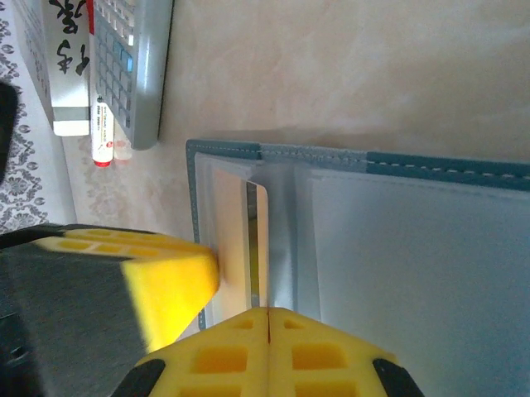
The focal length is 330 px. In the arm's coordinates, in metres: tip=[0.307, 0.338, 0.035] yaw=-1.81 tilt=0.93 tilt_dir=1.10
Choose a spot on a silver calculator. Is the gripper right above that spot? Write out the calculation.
Silver calculator: pixel (131, 28)
Where the gripper would land: (318, 300)
Error right in the picture ≈ -0.109 m
Error up in the picture ≈ 0.099 m
Picture right, in the arm's axes = (cos(yaw), sin(yaw)) = (cos(-1.81), sin(-1.81)) = (-0.237, -0.972)
Picture up, in the arm's axes = (-sin(yaw), cos(yaw)) = (0.972, -0.237)
Move = error right · picture right + error up · picture up = -0.109 · (-0.237, -0.972) + 0.099 · (0.972, -0.237) = (0.122, 0.082) m
New position = tip + move = (0.307, 0.338) + (0.122, 0.082) = (0.429, 0.420) m
Distance to move = √(0.122² + 0.082²) = 0.147 m
Lined up (within 0.02 m)? 0.147 ≥ 0.02, so no
